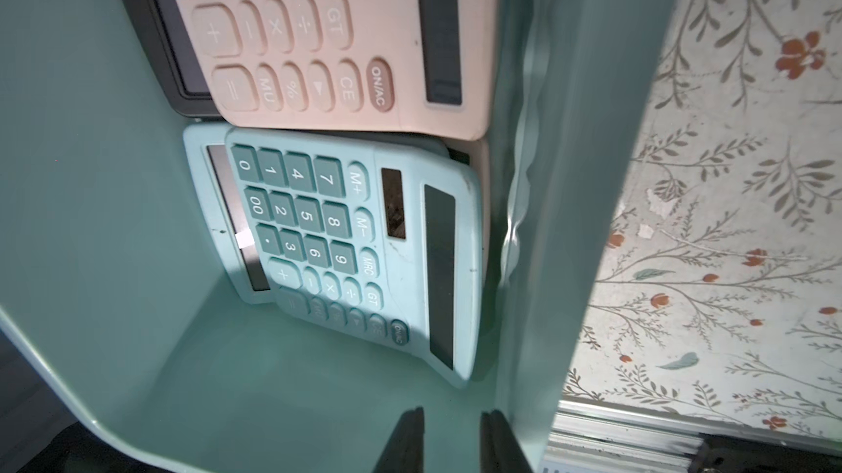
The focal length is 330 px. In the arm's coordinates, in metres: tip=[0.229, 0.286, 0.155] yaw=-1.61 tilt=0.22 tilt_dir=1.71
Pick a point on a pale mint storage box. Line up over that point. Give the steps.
Pale mint storage box: at (262, 403)
Going straight down, the gripper lands at: (487, 290)
Offset right in the picture ≈ -0.117 m
Offset up in the picture ≈ -0.072 m
Picture right, in the arm's axes = (cos(yaw), sin(yaw)) = (cos(-1.61), sin(-1.61)) = (-0.039, -0.999)
Picture up, in the arm's axes = (-sin(yaw), cos(yaw)) = (0.999, -0.039)
Move = offset right · picture right + offset up · picture up = -0.117 · (-0.039, -0.999) + (-0.072) · (0.999, -0.039) = (-0.067, 0.120) m
New position = tip + move = (0.229, 0.286) + (-0.067, 0.120) = (0.162, 0.406) m
Length of the move = √((-0.067)² + 0.120²) = 0.137 m
Already lined up (within 0.02 m)? 0.137 ≥ 0.02, so no
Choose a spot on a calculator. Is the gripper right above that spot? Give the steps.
Calculator: at (337, 41)
Going straight down, the gripper lands at: (487, 290)
Offset right in the picture ≈ -0.065 m
Offset up in the picture ≈ 0.092 m
Picture right, in the arm's axes = (cos(yaw), sin(yaw)) = (cos(-1.61), sin(-1.61)) = (-0.039, -0.999)
Picture up, in the arm's axes = (-sin(yaw), cos(yaw)) = (0.999, -0.039)
Move = offset right · picture right + offset up · picture up = -0.065 · (-0.039, -0.999) + 0.092 · (0.999, -0.039) = (0.094, 0.061) m
New position = tip + move = (0.229, 0.286) + (0.094, 0.061) = (0.323, 0.347) m
Length of the move = √(0.094² + 0.061²) = 0.112 m
Lined up (within 0.02 m)? 0.112 ≥ 0.02, so no
